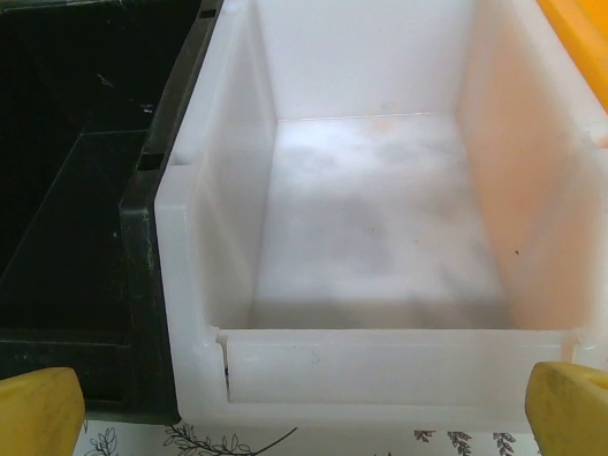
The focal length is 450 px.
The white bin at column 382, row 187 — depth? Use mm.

Close to 218 mm.

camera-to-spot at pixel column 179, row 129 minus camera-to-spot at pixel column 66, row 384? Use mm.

Approximately 51 mm.

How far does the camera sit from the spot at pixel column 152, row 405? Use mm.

Depth: 130 mm.

